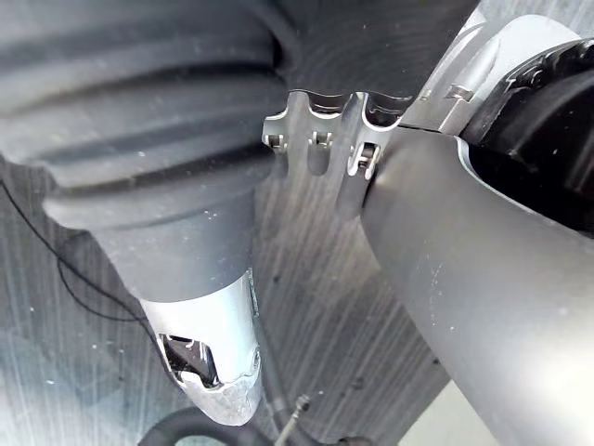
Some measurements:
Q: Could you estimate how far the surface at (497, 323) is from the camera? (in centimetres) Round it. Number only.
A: 7
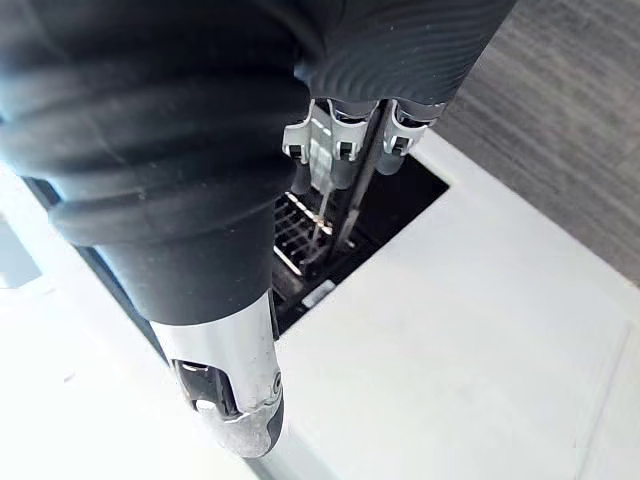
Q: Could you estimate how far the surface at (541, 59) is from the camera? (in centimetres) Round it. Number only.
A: 58
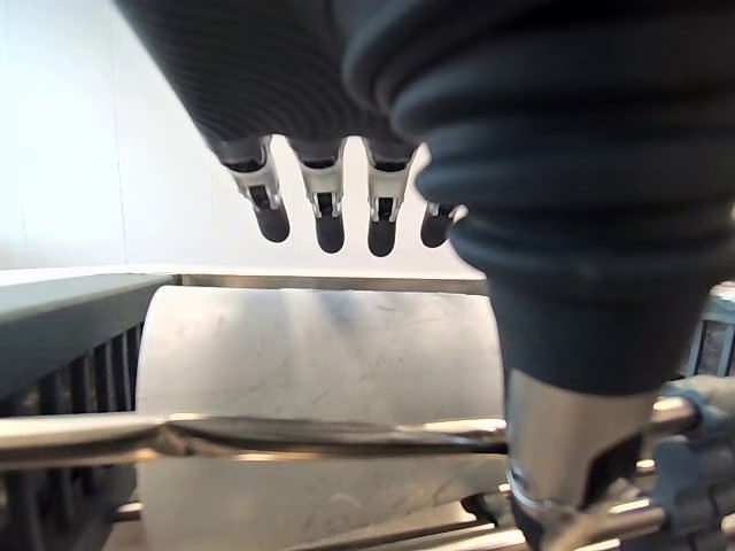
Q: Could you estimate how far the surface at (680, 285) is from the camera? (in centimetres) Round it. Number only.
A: 5
